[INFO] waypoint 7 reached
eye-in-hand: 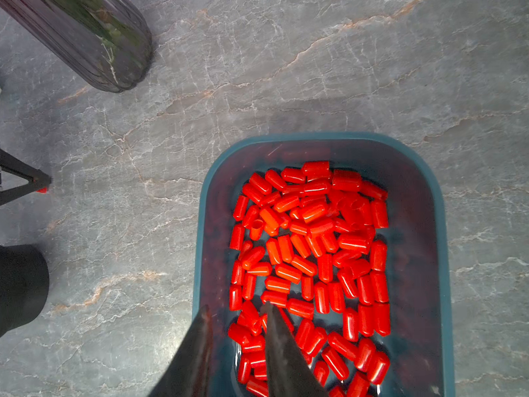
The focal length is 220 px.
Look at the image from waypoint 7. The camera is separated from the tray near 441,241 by 13.6 centimetres.
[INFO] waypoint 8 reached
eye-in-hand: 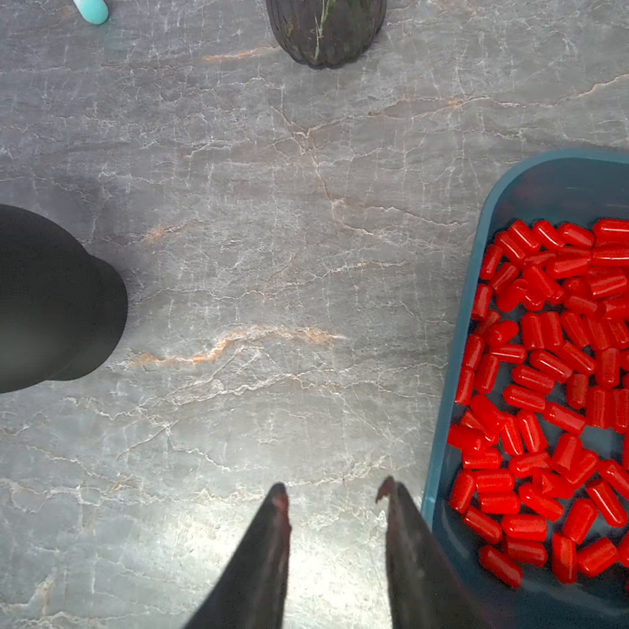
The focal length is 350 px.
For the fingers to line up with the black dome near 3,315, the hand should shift 18.3 centimetres to the left.
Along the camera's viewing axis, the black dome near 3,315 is 19.4 centimetres out.
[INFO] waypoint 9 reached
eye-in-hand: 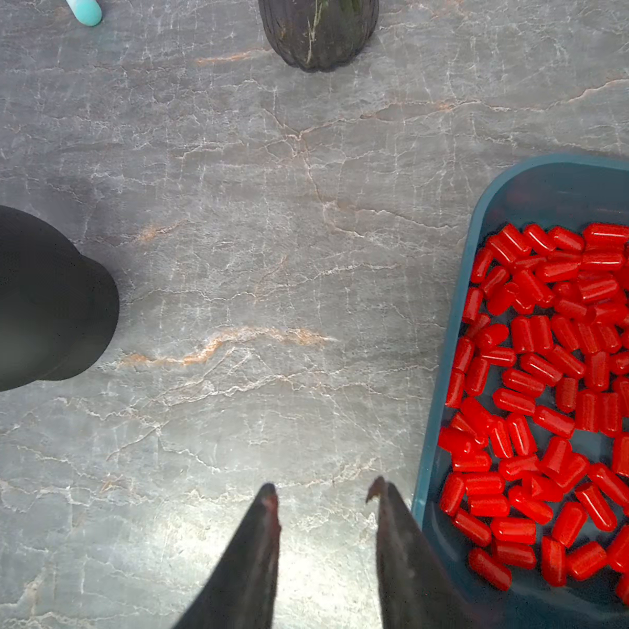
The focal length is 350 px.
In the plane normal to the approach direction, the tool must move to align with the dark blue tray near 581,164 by 14.3 centimetres to the right and 6.6 centimetres up.
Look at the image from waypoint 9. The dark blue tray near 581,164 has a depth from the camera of 19.8 centimetres.
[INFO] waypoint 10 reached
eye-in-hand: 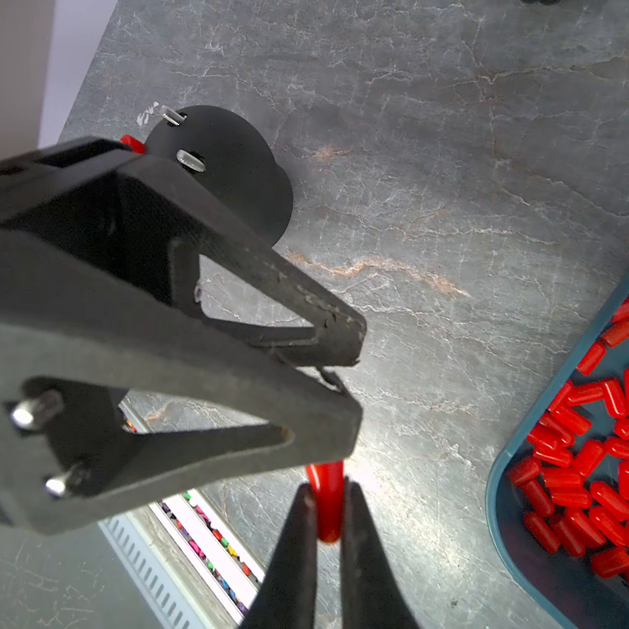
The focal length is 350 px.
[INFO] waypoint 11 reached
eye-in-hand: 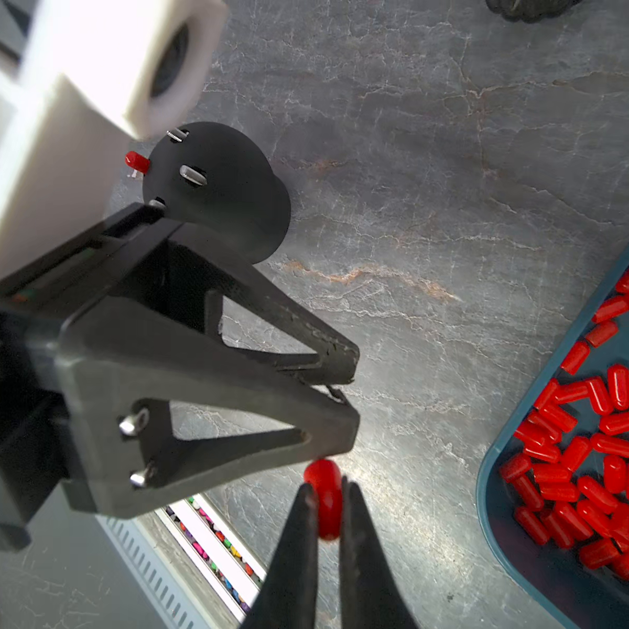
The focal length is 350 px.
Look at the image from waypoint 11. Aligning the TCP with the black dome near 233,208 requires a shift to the left.
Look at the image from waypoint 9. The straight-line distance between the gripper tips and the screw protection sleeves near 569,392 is 19.8 centimetres.
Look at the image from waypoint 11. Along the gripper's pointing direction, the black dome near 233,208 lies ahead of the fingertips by 22.4 centimetres.
